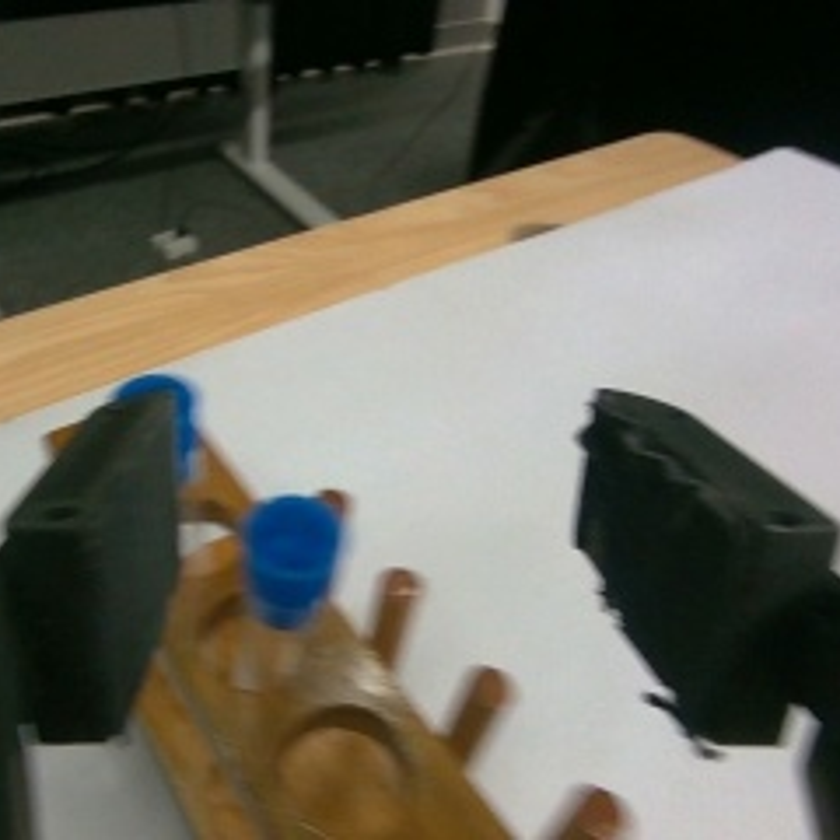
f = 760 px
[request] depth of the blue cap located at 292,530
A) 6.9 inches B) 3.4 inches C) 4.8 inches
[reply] C
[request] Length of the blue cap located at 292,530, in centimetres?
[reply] 2.1 centimetres
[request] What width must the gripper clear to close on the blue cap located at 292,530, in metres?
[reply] 0.013 metres
